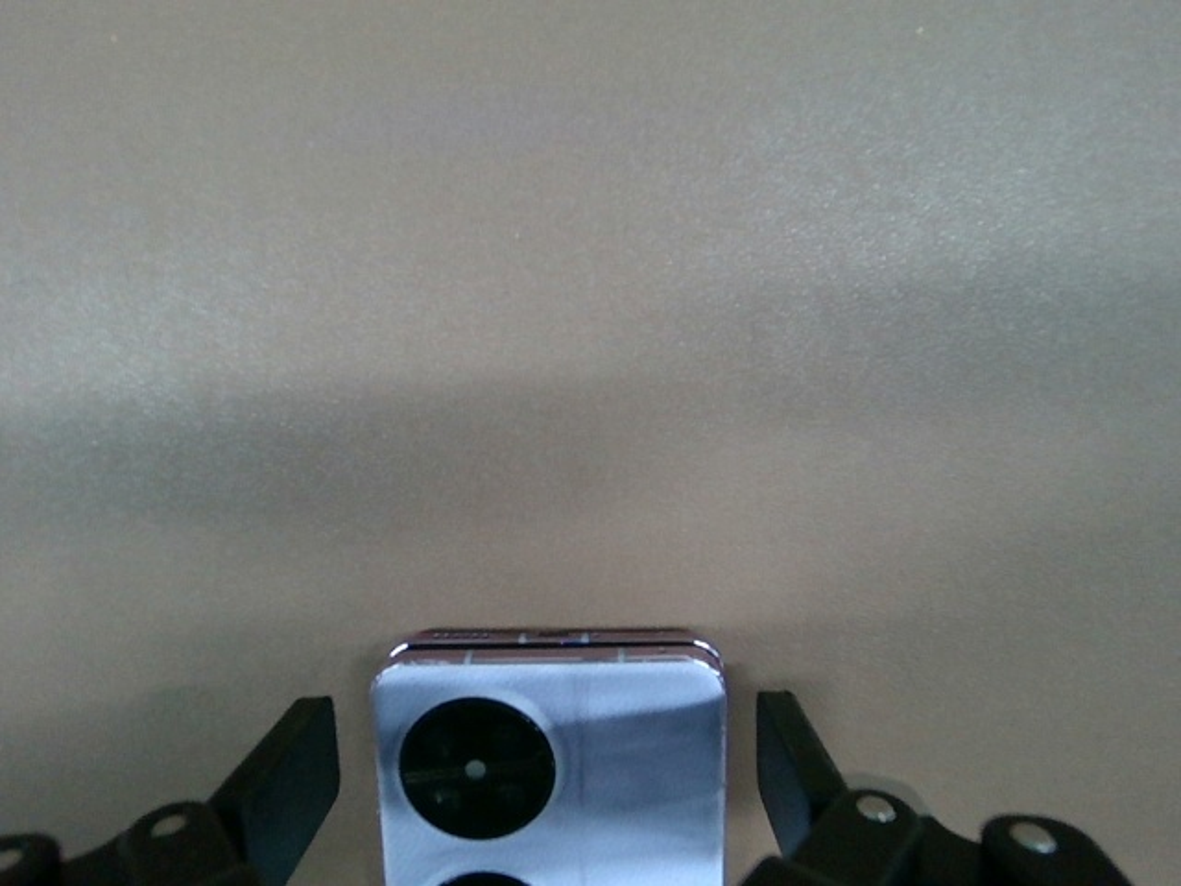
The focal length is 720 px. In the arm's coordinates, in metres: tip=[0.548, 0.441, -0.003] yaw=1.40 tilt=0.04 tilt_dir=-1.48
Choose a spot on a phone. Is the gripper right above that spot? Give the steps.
Phone: pixel (550, 757)
Where the gripper would land: (547, 705)
Error right in the picture ≈ 0.003 m
Error up in the picture ≈ 0.001 m
Picture right, in the arm's axes = (cos(yaw), sin(yaw)) = (cos(1.40), sin(1.40)) = (0.170, 0.985)
Picture up, in the arm's axes = (-sin(yaw), cos(yaw)) = (-0.985, 0.170)
Move = error right · picture right + error up · picture up = 0.003 · (0.170, 0.985) + 0.001 · (-0.985, 0.170) = (0.000, 0.003) m
New position = tip + move = (0.548, 0.441) + (0.000, 0.003) = (0.548, 0.444) m
Distance to move = √(0.000² + 0.003²) = 0.003 m
Lined up (within 0.02 m)? 0.003 < 0.02, so yes
